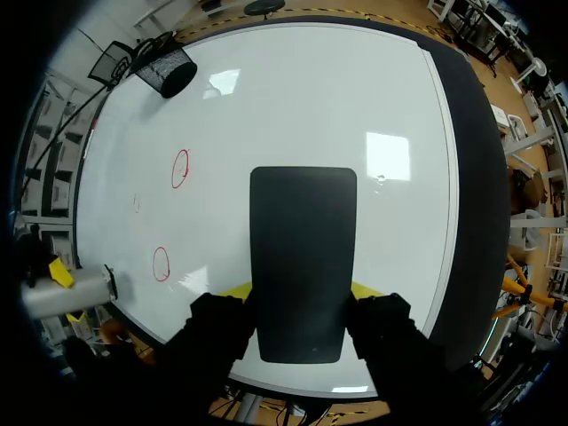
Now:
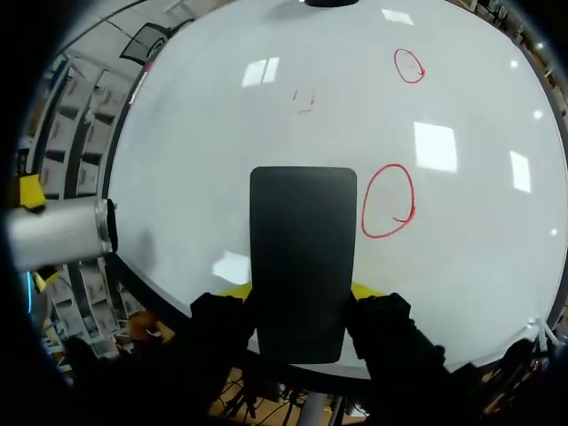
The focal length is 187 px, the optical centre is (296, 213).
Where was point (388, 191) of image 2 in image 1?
[159, 260]
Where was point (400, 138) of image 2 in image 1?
[163, 232]
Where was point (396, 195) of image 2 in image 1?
[162, 263]
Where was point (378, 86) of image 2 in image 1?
[160, 195]
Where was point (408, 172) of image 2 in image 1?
[166, 251]
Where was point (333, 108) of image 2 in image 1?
[143, 212]
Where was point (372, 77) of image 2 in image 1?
[159, 187]
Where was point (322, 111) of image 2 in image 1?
[140, 214]
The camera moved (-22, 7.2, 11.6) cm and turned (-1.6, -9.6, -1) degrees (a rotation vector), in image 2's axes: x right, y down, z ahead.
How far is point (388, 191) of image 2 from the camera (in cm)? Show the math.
Match in image 1: (159, 260)
Lens distortion: too large to triangulate
Depth: about 11.9 cm
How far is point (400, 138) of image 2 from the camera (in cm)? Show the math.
Match in image 1: (163, 232)
Lens distortion: too large to triangulate
Depth: about 11.6 cm
